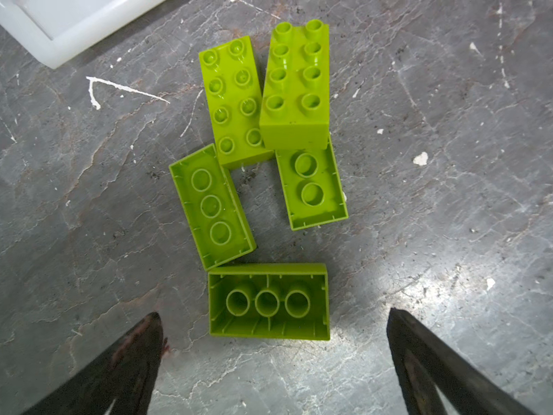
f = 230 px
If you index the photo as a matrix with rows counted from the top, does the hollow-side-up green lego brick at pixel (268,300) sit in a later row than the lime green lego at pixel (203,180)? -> Yes
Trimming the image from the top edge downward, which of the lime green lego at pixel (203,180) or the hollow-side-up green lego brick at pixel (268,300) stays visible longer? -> The hollow-side-up green lego brick
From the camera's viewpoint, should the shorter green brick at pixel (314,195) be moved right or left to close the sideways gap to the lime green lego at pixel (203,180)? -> Left
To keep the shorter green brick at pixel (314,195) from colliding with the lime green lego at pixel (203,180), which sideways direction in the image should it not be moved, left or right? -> Left
